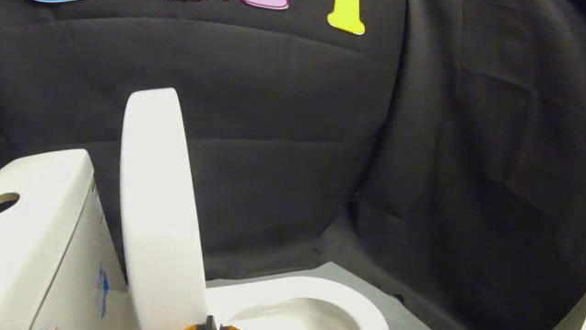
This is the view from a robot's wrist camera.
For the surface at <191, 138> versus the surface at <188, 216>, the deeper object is the surface at <191, 138>.
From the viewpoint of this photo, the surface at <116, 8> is 58.2 cm away.
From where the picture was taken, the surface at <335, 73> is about 97.3 cm away.
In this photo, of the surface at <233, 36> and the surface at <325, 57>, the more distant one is the surface at <325, 57>.
